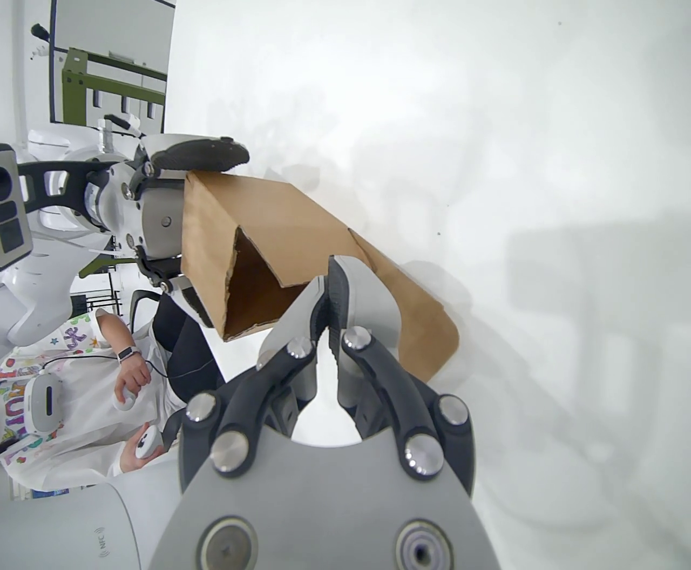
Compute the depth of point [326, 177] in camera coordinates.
0.191 m
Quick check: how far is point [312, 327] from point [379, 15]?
0.180 m
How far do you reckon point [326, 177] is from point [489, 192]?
0.114 m
